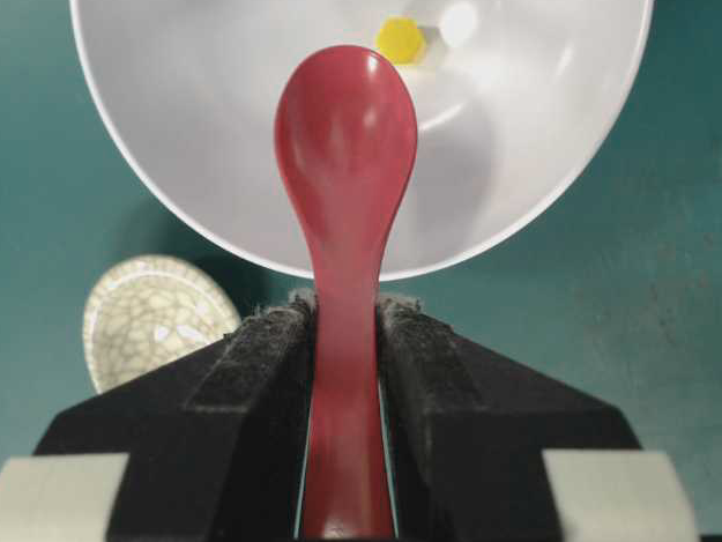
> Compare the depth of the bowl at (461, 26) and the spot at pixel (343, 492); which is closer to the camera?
the spot at pixel (343, 492)
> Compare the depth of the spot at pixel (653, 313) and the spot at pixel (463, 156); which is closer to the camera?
the spot at pixel (463, 156)
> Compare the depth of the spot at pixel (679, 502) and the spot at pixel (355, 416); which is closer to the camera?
the spot at pixel (679, 502)
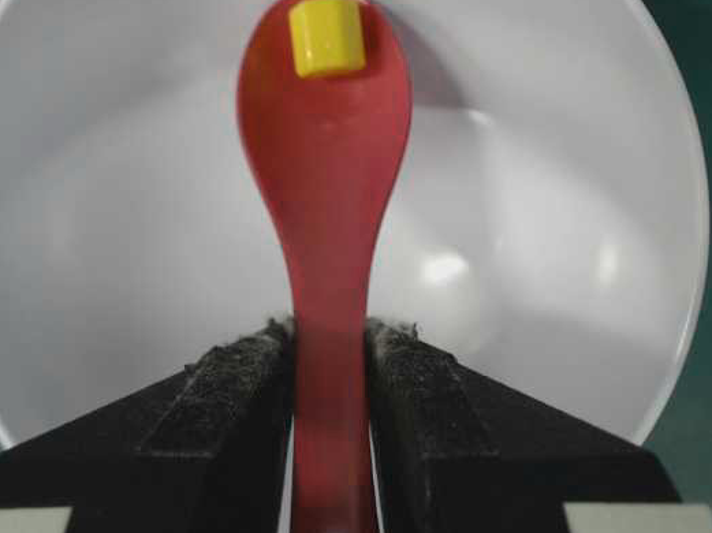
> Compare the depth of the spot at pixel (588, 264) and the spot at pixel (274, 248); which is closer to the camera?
the spot at pixel (588, 264)
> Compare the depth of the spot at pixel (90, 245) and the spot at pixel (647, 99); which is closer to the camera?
the spot at pixel (647, 99)
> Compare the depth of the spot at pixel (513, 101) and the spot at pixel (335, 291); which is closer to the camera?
the spot at pixel (335, 291)
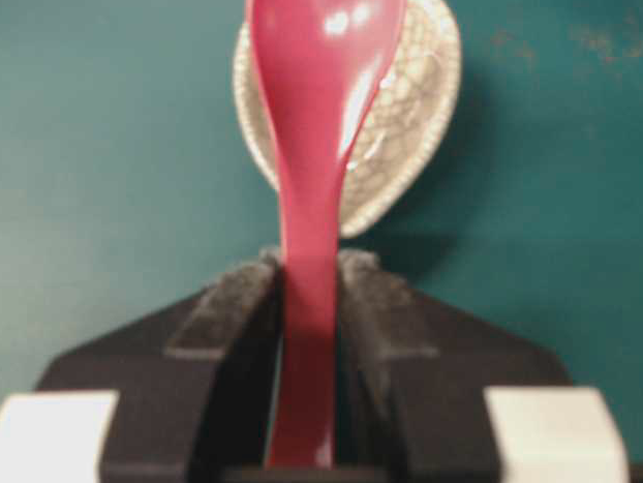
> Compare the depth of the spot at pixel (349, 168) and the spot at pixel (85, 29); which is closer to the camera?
the spot at pixel (349, 168)
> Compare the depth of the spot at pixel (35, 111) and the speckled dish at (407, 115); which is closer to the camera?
the speckled dish at (407, 115)
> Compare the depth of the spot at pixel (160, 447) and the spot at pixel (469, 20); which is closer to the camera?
the spot at pixel (160, 447)
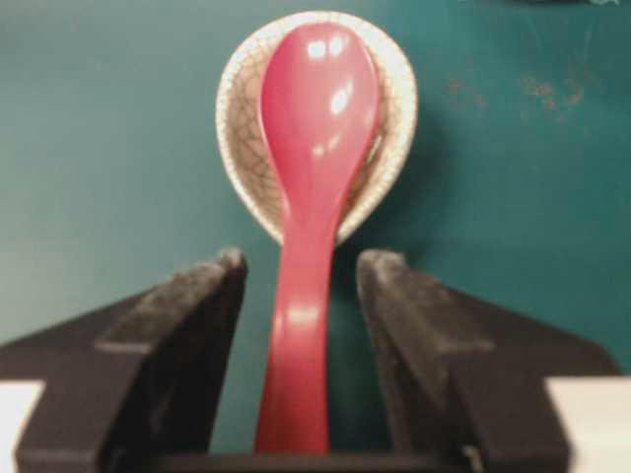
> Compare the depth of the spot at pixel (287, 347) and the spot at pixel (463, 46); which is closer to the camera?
the spot at pixel (287, 347)
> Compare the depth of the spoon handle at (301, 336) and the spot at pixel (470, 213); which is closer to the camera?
the spoon handle at (301, 336)
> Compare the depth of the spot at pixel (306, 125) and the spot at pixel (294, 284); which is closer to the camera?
the spot at pixel (294, 284)
